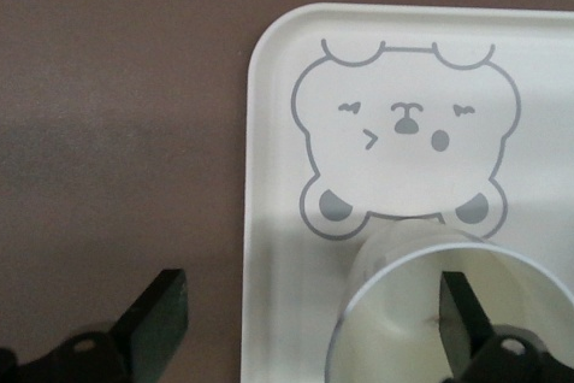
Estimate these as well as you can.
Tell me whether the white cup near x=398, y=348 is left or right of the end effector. right
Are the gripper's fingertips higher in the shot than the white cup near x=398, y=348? yes
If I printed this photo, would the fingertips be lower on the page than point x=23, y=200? yes
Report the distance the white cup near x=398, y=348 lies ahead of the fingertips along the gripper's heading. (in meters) 0.036
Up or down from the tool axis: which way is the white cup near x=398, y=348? down
